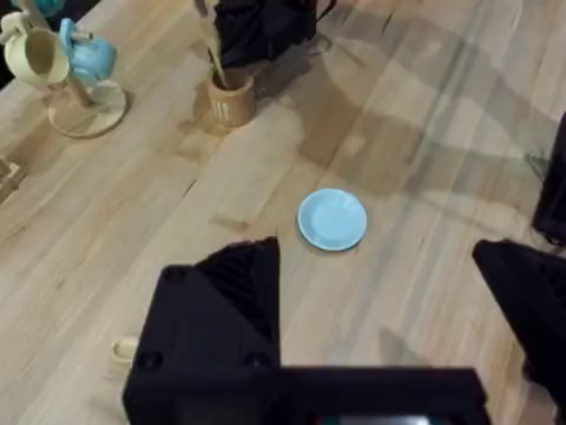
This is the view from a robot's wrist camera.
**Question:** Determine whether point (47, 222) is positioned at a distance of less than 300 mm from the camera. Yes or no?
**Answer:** no

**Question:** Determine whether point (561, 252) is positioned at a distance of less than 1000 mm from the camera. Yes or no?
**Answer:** yes

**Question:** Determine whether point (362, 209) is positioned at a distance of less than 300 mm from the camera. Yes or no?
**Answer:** no

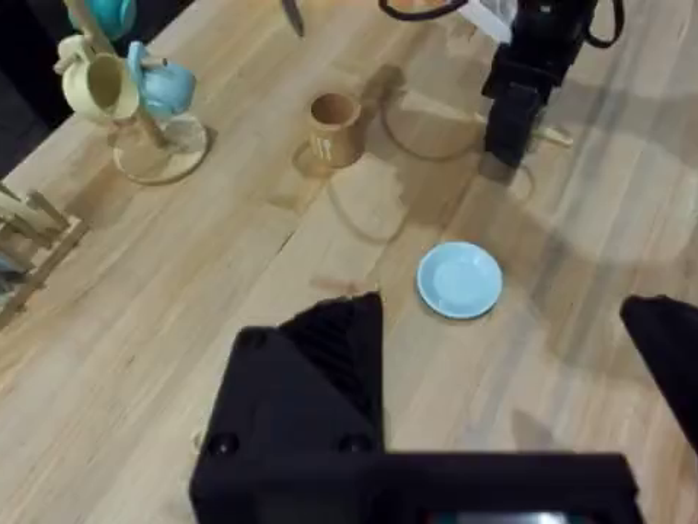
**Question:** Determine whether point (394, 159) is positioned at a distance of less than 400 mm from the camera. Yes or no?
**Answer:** no

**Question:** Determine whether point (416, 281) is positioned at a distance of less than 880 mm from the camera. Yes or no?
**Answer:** yes

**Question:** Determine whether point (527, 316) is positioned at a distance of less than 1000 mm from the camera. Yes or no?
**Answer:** yes

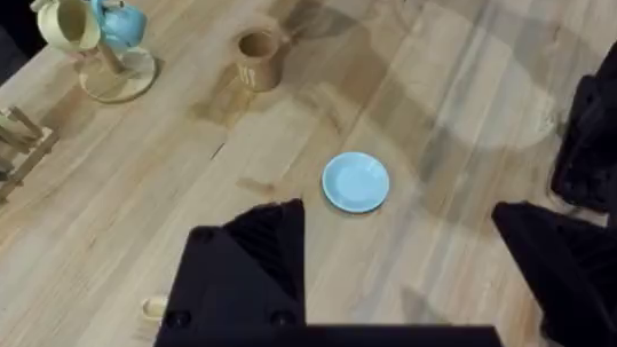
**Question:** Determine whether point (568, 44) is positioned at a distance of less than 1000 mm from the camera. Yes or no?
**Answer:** yes

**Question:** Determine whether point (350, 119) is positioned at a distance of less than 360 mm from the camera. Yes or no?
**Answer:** no

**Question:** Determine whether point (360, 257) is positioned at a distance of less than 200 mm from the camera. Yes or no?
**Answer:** no

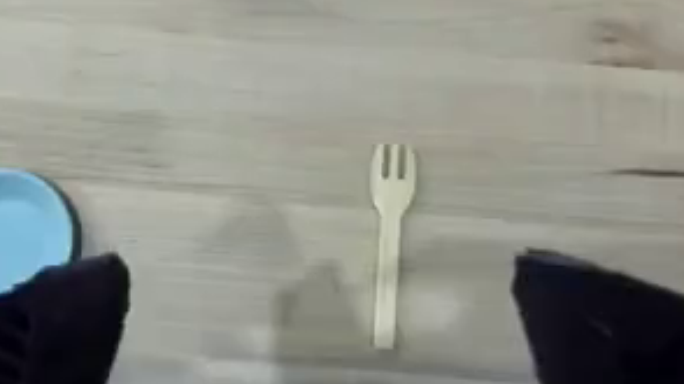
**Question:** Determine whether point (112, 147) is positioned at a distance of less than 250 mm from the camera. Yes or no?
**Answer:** no

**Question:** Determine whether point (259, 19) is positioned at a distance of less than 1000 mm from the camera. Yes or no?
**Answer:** yes

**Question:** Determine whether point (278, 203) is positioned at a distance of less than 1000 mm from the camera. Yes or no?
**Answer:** yes

